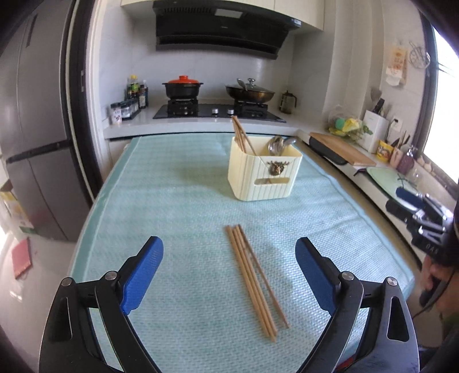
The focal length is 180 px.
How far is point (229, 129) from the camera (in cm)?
81.5
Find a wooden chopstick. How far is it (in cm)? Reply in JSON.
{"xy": [247, 244], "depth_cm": 32.8}
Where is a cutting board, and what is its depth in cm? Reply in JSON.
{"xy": [333, 143], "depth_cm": 70.8}
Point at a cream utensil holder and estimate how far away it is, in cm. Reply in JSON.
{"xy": [265, 176], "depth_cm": 40.2}
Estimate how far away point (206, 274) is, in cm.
27.1
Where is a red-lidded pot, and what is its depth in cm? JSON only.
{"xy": [182, 88], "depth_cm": 85.1}
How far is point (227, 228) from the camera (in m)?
0.360
